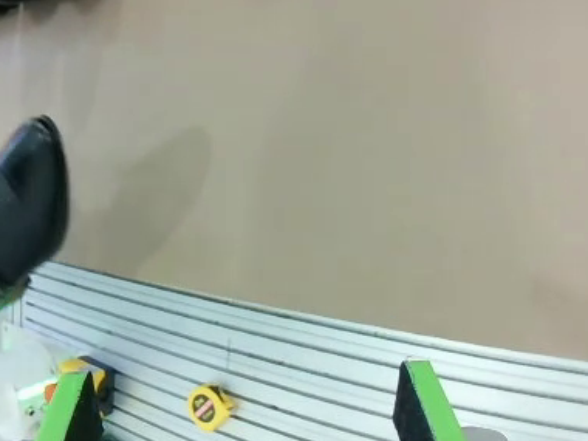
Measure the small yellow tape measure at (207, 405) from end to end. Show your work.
True size ≈ 5.8 cm
Edge pixels: (193, 391), (224, 422)
Apparent size = sqrt((224 - 193)^2 + (422 - 391)^2) = 44 px
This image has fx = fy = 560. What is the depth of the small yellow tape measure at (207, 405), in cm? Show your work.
Depth = focal length * true size / apparent size = 560 * 5.8 / 44 = 73.8 cm
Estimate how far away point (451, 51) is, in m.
0.410
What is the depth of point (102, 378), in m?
0.826
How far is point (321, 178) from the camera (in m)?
0.483
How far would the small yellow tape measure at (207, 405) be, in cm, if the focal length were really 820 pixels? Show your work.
Depth = focal length * true size / apparent size = 820 * 5.8 / 44 = 108.1 cm
